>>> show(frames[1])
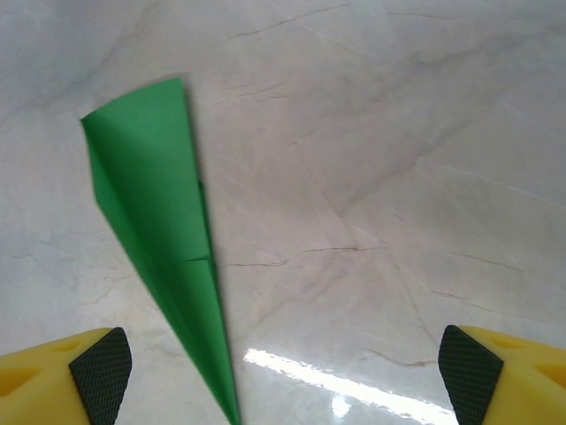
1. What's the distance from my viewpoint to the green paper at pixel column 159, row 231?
Its depth is about 8.2 inches.
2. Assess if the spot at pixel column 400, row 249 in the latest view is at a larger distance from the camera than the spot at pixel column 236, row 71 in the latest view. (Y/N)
N
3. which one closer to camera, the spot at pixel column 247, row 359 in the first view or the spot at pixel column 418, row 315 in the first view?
The spot at pixel column 418, row 315 in the first view is the nearer one.
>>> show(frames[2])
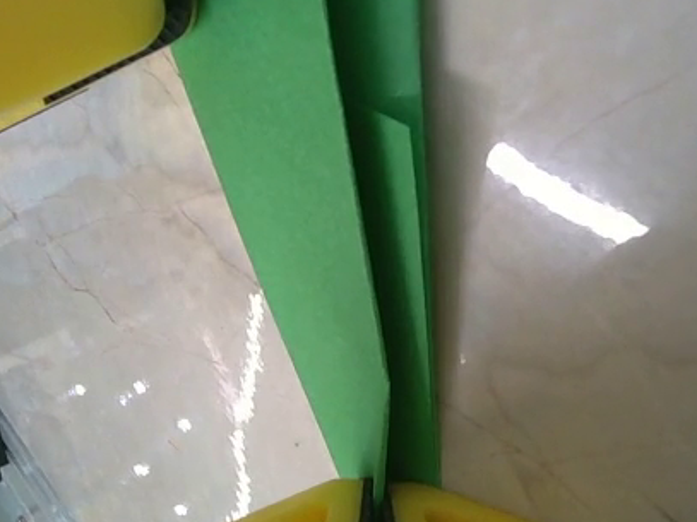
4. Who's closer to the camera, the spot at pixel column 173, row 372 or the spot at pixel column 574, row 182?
The spot at pixel column 574, row 182 is closer to the camera.
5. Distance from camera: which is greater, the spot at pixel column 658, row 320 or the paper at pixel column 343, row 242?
The paper at pixel column 343, row 242 is the more distant one.
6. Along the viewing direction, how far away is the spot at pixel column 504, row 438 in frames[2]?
Roughly 2.9 inches.
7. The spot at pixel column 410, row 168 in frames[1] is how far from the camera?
Depth: 5.7 inches.
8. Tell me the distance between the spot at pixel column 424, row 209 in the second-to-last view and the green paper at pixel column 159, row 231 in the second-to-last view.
Close to 5.8 inches.
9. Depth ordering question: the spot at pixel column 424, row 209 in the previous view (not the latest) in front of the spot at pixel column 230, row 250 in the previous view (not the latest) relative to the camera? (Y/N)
Y
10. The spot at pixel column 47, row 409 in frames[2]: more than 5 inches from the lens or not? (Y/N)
Y
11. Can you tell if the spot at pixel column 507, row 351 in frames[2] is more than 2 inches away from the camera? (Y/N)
Y
